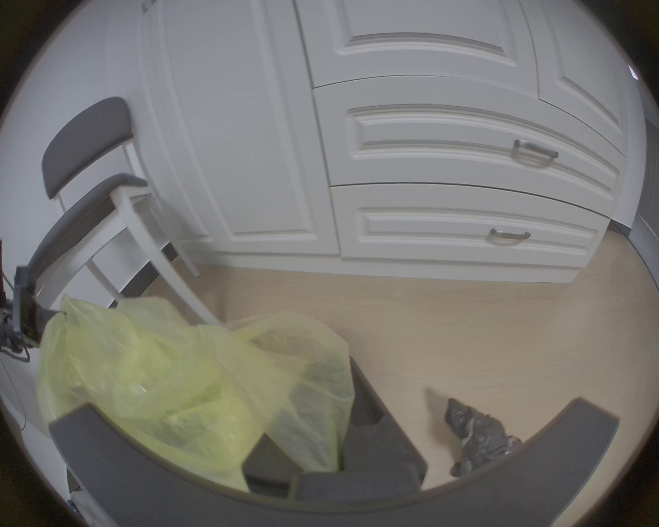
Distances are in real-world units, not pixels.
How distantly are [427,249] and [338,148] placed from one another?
0.946 feet

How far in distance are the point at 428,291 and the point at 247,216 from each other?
1.705 feet

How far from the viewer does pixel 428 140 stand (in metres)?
0.231

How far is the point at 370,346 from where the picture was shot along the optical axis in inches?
13.72

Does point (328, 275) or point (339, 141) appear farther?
point (328, 275)

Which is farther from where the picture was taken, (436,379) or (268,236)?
(268,236)

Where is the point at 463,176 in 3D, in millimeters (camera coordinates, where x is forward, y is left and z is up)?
(250, -239, 157)

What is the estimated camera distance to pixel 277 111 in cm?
25.6

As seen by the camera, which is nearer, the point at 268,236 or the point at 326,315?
the point at 326,315

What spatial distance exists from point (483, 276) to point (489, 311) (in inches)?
3.85

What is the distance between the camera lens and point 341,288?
0.487m

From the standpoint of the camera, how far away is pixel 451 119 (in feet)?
0.641

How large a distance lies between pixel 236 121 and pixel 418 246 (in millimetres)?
479

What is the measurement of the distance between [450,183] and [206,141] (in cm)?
53.5

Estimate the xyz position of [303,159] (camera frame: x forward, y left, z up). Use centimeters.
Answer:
(31.3, 5.0, 20.3)

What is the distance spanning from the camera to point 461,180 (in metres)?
0.256

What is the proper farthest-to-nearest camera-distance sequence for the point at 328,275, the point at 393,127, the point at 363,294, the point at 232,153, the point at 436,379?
the point at 328,275
the point at 363,294
the point at 232,153
the point at 436,379
the point at 393,127

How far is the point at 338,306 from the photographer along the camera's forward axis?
0.441 m

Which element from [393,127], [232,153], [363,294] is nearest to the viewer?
[393,127]

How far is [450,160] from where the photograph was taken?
0.241m

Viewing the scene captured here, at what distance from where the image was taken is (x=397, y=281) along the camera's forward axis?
0.464 metres

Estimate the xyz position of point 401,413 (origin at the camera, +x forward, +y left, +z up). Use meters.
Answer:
(0.238, -0.125, -0.259)

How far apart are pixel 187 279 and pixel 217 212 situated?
406 mm
